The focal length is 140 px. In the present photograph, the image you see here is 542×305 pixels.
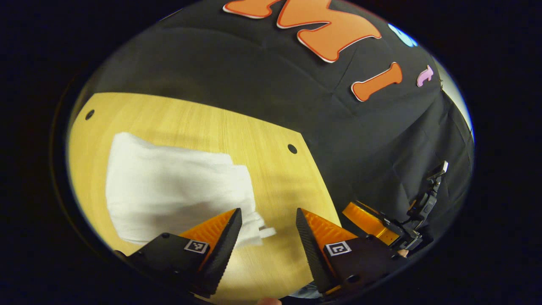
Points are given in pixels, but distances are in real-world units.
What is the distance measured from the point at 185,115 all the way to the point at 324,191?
63.5 centimetres

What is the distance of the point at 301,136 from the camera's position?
2.250 ft

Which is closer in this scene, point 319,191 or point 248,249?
point 248,249

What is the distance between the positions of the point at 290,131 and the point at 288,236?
51.9 cm

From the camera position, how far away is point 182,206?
0.20m

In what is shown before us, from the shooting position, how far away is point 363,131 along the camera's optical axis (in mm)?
599

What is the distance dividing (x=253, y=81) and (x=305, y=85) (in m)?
0.17

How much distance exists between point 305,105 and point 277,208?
1.372 ft

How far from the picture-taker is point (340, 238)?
2.99 inches

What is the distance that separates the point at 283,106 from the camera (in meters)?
0.48

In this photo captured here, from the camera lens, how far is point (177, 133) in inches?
12.46

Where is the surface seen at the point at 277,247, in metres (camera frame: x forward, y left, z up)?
(0.275, -0.018, -0.271)

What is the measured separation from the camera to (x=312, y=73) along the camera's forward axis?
0.33 m

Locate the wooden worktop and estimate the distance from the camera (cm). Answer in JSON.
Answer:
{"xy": [275, 178], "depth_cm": 42.6}

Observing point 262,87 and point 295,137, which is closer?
point 262,87

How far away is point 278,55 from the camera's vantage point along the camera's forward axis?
27.4cm

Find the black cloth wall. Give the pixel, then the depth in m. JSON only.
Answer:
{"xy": [254, 72], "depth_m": 0.325}

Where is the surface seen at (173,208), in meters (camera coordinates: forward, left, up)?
(0.189, 0.186, -0.115)

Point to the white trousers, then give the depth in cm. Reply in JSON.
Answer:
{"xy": [169, 190], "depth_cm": 20.6}
